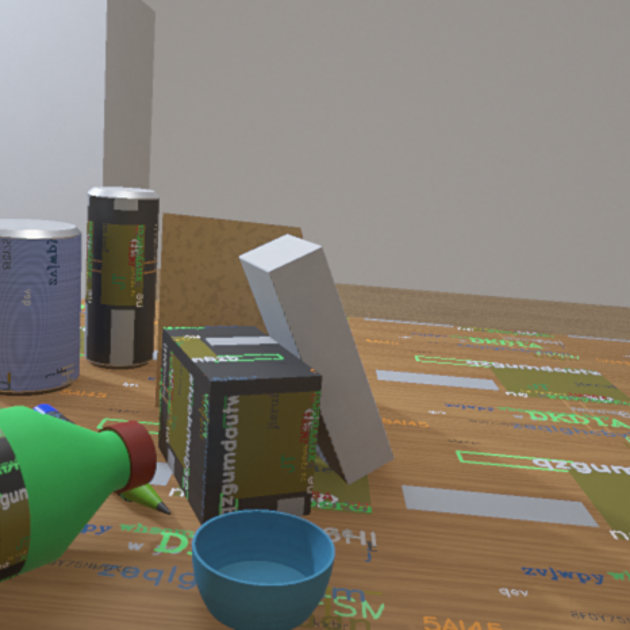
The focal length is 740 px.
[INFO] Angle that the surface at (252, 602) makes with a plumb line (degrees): 8
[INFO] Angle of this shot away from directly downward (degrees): 78
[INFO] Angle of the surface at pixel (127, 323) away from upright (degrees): 0
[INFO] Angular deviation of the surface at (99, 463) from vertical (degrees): 25
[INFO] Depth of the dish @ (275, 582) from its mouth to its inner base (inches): 0.8
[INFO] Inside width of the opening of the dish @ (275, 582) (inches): 2.1
